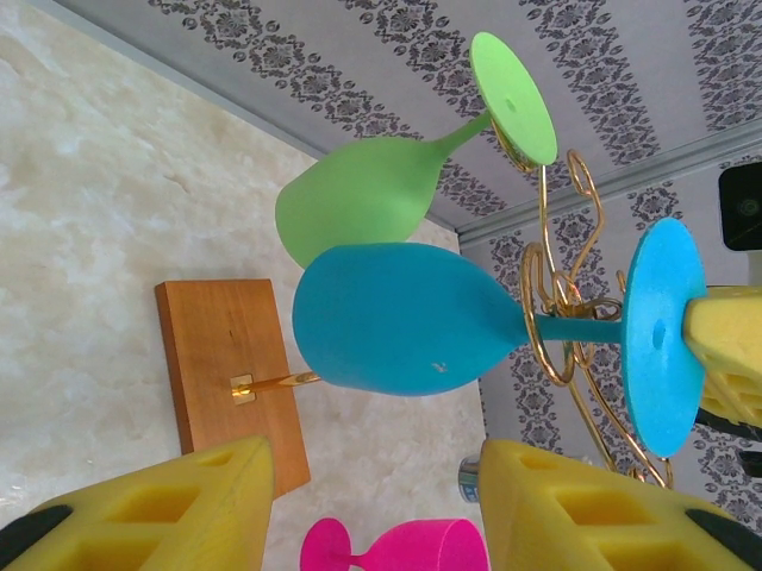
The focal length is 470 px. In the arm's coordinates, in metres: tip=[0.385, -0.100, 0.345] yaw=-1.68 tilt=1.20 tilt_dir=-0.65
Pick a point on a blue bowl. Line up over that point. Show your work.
Blue bowl: at (398, 319)
Going straight down, the gripper lands: left of the image
Offset right in the image ≈ 0.076 m
Offset up in the image ≈ 0.070 m
Image right, in the arm's axes = (cos(yaw), sin(yaw)) = (cos(-1.68), sin(-1.68)) = (-0.109, -0.994)
Image up, in the arm's axes = (-sin(yaw), cos(yaw)) = (0.994, -0.109)
Move = offset right × image right + offset up × image up = 0.076 × (-0.109, -0.994) + 0.070 × (0.994, -0.109) = (0.061, -0.083) m
Goal = tip + move = (0.385, -0.100) + (0.061, -0.083) = (0.446, -0.183) m
Distance to move = √(0.061² + (-0.083)²) = 0.103 m
Lined up already (within 0.02 m)? 0.103 ≥ 0.02, so no
